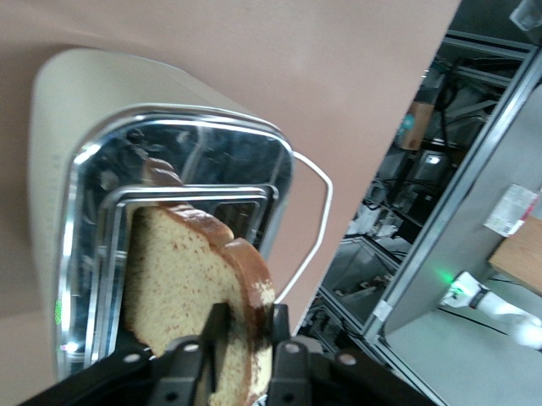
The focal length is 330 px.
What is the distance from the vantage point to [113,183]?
168 millimetres

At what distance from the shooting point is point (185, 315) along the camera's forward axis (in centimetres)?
17.9

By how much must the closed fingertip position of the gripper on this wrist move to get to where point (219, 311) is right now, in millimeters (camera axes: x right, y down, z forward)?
(-13, -11, -15)

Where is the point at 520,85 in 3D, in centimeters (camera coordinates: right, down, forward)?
(72.4, -35.0, 95.1)

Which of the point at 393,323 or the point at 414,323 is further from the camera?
the point at 414,323

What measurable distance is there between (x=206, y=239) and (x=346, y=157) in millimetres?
468

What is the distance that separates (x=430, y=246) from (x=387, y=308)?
31.7cm

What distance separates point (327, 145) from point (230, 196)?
0.353 m

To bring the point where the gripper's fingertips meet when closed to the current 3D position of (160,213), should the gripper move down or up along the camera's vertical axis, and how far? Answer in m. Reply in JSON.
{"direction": "up", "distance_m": 0.054}

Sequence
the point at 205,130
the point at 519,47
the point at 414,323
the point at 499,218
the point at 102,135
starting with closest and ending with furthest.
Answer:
1. the point at 102,135
2. the point at 205,130
3. the point at 519,47
4. the point at 499,218
5. the point at 414,323

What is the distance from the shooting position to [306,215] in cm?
60.7

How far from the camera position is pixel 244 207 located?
0.238 meters

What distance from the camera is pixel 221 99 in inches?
9.60

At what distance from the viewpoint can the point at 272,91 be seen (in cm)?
42.2

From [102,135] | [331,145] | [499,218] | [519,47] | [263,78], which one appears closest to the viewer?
[102,135]

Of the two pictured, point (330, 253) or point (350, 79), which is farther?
point (330, 253)

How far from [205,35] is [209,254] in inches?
10.59

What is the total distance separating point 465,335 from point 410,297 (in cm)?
52.3

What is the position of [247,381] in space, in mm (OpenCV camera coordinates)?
(-11, 80, 147)

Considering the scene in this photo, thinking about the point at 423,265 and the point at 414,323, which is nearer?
the point at 423,265

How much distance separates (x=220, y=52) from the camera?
0.355 meters

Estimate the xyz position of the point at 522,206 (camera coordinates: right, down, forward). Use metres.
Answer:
(1.016, 0.010, 1.324)

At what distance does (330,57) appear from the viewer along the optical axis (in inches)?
17.67

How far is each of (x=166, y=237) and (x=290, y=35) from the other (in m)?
0.316

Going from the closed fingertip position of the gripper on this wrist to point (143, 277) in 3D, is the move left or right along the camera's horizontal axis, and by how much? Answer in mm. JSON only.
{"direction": "left", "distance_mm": 71}

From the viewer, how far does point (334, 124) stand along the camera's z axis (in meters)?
0.523

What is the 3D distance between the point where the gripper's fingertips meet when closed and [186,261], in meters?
0.046
